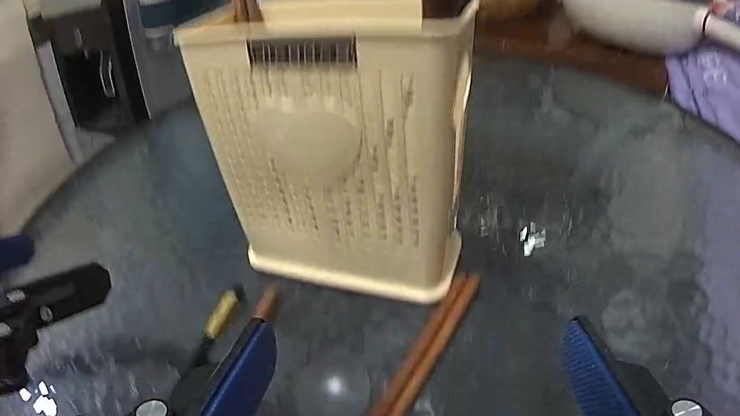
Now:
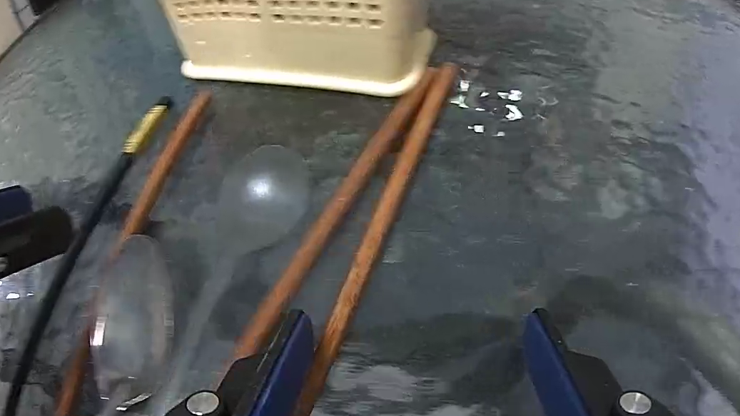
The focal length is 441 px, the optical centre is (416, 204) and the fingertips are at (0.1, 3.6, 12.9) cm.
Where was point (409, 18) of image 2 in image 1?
[443, 236]
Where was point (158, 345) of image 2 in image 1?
out of view
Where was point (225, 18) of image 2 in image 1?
[289, 225]
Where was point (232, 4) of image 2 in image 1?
[296, 216]
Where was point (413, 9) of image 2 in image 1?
[446, 228]
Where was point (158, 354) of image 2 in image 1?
out of view
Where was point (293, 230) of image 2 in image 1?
out of view
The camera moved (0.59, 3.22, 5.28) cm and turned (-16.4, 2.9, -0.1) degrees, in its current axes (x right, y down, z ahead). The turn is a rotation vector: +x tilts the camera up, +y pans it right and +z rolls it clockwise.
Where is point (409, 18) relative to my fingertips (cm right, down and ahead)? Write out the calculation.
Same point in image 1: (443, 236)
Lens distortion: too large to triangulate
Depth ≈ 17.9 cm
Right of the camera ≈ -0.3 cm
Down from the camera ≈ -8.1 cm
Offset = (right, down, depth) - fingertips = (-0.3, -8.1, 17.9) - (0.1, 3.6, 12.9) = (-0.4, -11.7, 5.0) cm
Between the fingers? no
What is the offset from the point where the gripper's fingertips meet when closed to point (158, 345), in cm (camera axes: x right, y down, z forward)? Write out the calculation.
Same point in image 1: out of view, so can't triangulate
Depth ≈ 11.5 cm
Right of the camera ≈ -8.1 cm
Down from the camera ≈ 4.4 cm
Offset = (right, down, depth) - fingertips = (-8.1, 4.4, 11.5) - (0.1, 3.6, 12.9) = (-8.2, 0.8, -1.4) cm
Between the fingers? no
